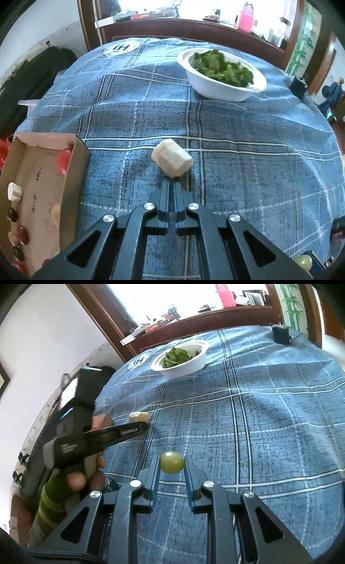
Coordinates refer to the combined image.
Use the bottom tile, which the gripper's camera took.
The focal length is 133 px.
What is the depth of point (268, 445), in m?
0.126
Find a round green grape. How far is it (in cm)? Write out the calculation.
Location: (172, 462)
Opposite edges: (172, 451), (172, 474)
Span in pixels = 474 - 451 = 23 px
Actual span ~ 2.0 cm
Distance = focal length * actual span / span in pixels = 133 * 2.0 / 23 = 11.6 cm
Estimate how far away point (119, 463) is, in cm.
22.2
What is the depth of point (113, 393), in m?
0.393
